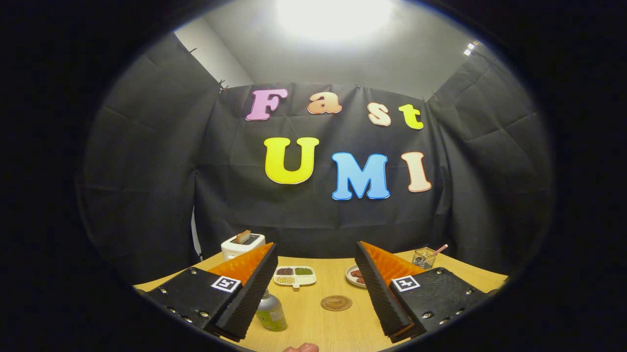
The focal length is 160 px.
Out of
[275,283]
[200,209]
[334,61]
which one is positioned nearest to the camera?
[275,283]

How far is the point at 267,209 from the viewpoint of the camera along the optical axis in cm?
77.5

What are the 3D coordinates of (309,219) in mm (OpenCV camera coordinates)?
(-41, 236, 770)

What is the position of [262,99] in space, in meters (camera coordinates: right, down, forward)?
(-0.396, -0.648, 0.935)

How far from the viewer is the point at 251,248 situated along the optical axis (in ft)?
1.409

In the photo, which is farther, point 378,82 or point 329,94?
point 378,82

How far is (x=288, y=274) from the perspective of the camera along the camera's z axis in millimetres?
484

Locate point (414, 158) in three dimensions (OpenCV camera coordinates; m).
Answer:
(0.594, -0.143, 0.838)

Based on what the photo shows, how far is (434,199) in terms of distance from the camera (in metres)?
0.780

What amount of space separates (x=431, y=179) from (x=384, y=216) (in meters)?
0.418

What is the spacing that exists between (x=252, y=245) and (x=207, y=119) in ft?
3.329

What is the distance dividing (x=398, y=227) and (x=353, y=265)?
0.391 meters

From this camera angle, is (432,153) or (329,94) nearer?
(432,153)

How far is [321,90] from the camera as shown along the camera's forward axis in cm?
98.5

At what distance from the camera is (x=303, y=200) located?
0.792m

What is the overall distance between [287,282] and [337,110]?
42.43 inches

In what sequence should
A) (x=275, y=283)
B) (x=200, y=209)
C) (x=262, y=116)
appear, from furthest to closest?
(x=262, y=116)
(x=200, y=209)
(x=275, y=283)

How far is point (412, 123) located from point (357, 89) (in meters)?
0.504

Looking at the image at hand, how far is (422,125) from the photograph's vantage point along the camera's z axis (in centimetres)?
90.1

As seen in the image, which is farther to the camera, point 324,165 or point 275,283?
point 324,165

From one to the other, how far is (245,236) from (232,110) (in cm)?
94.2

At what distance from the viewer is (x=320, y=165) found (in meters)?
0.838

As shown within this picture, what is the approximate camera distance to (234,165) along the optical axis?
80.9 cm
